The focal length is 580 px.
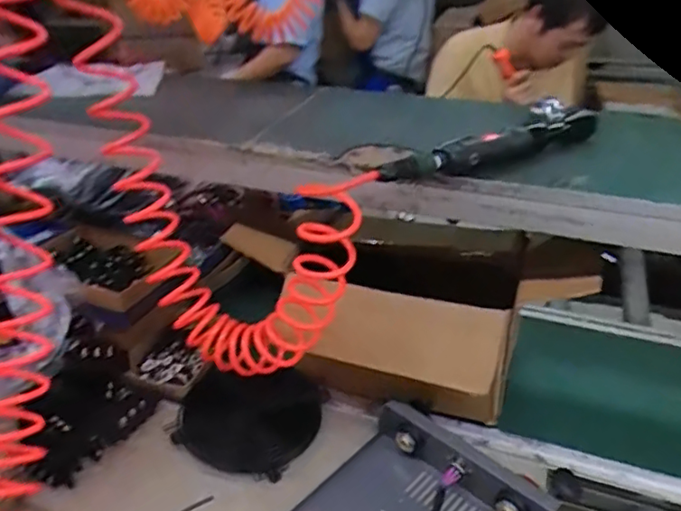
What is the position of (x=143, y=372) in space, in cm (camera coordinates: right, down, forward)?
(-32.5, 19.3, 95.5)

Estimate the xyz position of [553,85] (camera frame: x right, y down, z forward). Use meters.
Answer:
(0.652, -0.522, 1.775)

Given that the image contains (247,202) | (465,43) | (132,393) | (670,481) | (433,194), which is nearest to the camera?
(433,194)

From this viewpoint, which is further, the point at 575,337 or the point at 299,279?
the point at 575,337

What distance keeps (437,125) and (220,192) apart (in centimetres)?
48.5

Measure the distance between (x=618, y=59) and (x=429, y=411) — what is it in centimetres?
177.1

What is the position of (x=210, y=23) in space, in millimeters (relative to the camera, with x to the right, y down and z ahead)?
(-319, -573, 1427)

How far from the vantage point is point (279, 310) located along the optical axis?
0.747 meters

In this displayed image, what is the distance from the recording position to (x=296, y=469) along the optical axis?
31.56 inches

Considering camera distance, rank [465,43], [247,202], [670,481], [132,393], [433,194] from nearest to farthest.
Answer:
1. [433,194]
2. [670,481]
3. [132,393]
4. [247,202]
5. [465,43]

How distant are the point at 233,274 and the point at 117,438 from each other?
39.5cm

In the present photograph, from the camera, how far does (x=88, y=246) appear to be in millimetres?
1154

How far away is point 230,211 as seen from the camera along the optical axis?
123.1 centimetres

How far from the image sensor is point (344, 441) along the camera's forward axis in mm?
845

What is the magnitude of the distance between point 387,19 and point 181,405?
144.4 centimetres

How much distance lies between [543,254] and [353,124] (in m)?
0.355

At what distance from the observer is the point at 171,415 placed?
0.879 m

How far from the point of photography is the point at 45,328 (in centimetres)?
85.0

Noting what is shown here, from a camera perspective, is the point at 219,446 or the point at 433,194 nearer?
the point at 433,194

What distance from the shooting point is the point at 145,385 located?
3.007ft

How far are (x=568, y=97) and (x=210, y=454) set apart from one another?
1.556 metres

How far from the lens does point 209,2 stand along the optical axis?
1303mm

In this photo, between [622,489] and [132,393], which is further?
[132,393]
